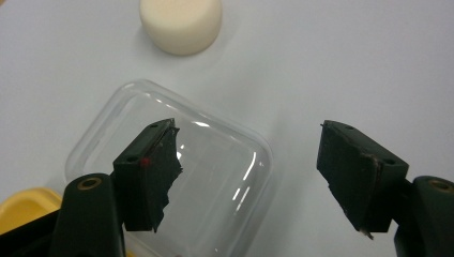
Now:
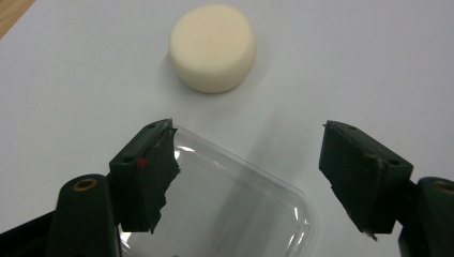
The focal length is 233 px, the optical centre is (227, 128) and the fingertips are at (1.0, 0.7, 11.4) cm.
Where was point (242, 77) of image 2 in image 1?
[210, 39]
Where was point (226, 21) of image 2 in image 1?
out of view
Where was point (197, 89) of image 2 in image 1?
[169, 52]
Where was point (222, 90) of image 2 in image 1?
[192, 52]
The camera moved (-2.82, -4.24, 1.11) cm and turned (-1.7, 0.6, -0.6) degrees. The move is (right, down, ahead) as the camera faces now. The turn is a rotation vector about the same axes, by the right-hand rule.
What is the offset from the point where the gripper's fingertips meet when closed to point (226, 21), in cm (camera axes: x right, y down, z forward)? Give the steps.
Match in image 1: out of view, so can't triangulate
Depth by eye: about 17.0 cm
Right of the camera = (x - centre x) * depth / focal length = (226 - 227) * 17.0 / 233 = -0.1 cm
Down from the camera = (y - centre y) * depth / focal length = (21 - 128) * 17.0 / 233 = -7.8 cm
Offset = (right, down, depth) - fingertips = (-0.1, -7.8, 17.0) - (1.0, 0.7, 11.4) = (-1.1, -8.5, 5.6) cm
Between the fingers? no
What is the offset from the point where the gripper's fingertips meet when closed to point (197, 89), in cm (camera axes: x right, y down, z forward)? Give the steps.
Match in image 1: (169, 52)
Lens distortion: small
Corrected for the turn = (169, 52) rotated by (1.7, -0.6, 0.6) degrees = (167, 43)
Shift in y = 43 - 89 = -46 px
Pixels from centre = 43 - 128 = -85 px
Depth = (focal length * move down - pixels from centre * move ahead) / shift = (233 * (-4.24) - (-85) * 1.11) / (-46) = (-987.92 - (-94.35)) / (-46) = -893.57 / (-46) = 19.4 cm
Right of the camera = (x - centre x) * depth / focal length = (197 - 227) * 19.4 / 233 = -2.5 cm
Down from the camera = (y - centre y) * depth / focal length = (89 - 128) * 19.4 / 233 = -3.2 cm
Offset = (right, down, depth) - fingertips = (-2.5, -3.2, 19.4) - (1.0, 0.7, 11.4) = (-3.5, -3.9, 8.0) cm
Between the fingers? no
